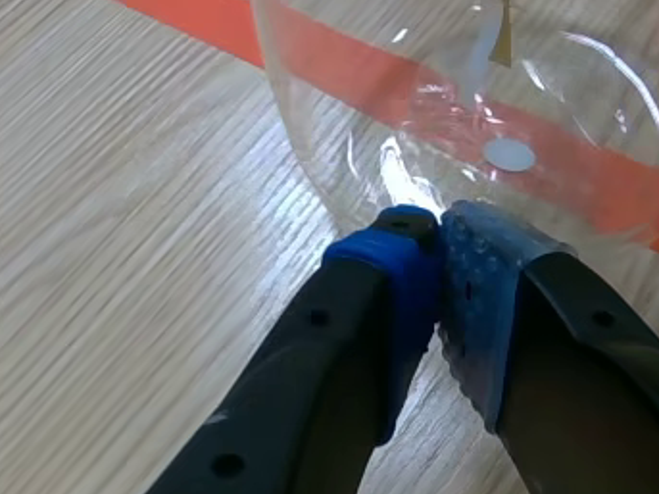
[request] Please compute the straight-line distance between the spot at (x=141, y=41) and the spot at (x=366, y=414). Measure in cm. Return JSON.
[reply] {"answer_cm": 16.6}
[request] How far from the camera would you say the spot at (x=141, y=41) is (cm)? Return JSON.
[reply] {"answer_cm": 22.9}
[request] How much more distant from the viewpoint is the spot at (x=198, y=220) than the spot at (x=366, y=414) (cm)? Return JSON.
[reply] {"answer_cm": 8.9}
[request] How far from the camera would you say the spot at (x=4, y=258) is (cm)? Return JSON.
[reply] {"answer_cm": 19.8}
